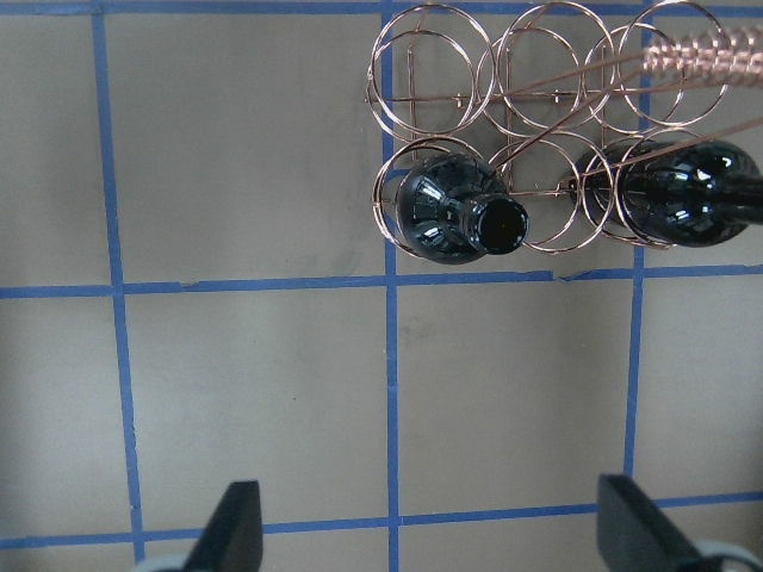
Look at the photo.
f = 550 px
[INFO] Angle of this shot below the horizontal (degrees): 81°
